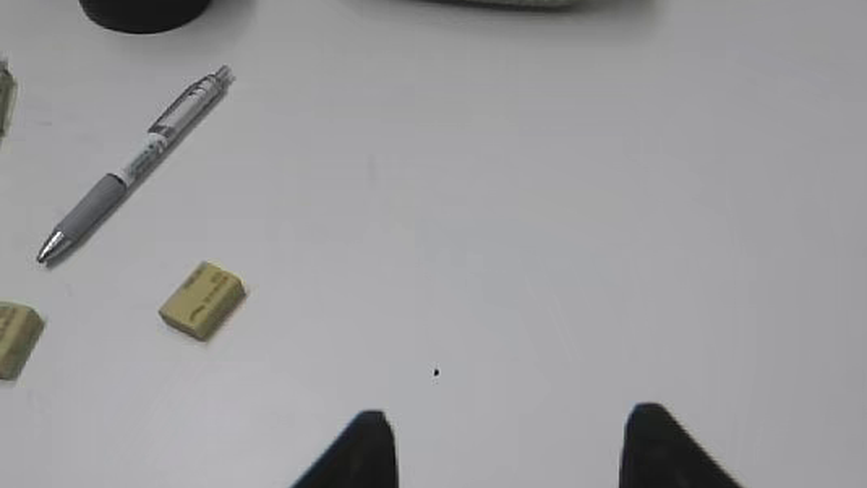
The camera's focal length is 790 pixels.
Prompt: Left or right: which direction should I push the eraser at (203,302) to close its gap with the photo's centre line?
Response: Right.

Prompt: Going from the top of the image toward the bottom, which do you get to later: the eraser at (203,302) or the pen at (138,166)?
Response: The eraser.

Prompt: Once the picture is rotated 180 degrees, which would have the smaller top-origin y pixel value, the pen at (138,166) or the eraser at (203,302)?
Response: The eraser.

